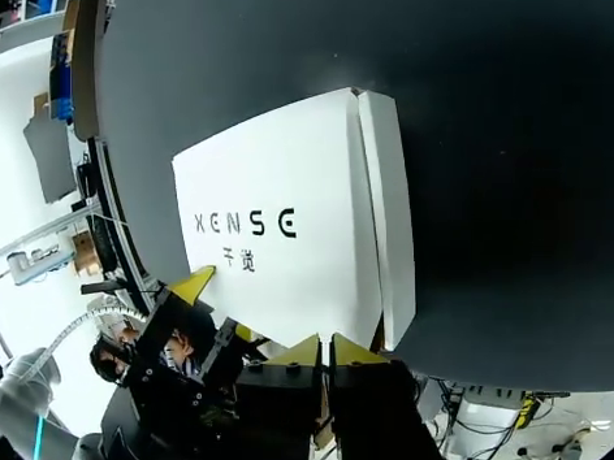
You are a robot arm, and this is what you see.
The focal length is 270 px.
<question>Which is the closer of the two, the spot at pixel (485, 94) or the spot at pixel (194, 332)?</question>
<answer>The spot at pixel (485, 94).</answer>
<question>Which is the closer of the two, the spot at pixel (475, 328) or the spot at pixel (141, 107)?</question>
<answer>The spot at pixel (475, 328).</answer>
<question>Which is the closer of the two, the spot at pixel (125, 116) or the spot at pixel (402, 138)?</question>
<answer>The spot at pixel (402, 138).</answer>
